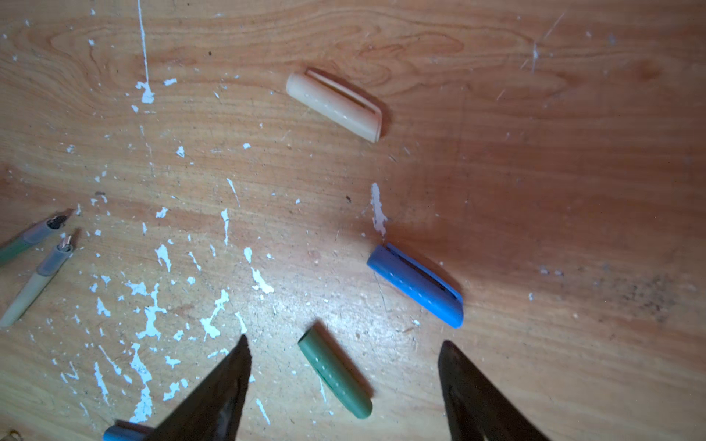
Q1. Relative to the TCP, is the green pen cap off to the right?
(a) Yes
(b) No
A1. b

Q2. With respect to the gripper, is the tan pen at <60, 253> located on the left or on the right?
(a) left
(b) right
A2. a

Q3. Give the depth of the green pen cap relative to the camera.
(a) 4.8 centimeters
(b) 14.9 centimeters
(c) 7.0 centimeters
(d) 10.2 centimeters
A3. b

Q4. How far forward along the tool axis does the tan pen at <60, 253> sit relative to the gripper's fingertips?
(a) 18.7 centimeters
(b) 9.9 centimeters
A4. b

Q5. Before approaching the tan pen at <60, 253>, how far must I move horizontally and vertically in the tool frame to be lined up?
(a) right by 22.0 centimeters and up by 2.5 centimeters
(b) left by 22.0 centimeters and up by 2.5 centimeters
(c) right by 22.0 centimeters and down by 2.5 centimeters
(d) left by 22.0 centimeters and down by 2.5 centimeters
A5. d

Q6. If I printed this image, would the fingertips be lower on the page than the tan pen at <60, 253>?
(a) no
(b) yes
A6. b

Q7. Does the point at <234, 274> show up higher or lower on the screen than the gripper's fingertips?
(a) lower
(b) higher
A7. b

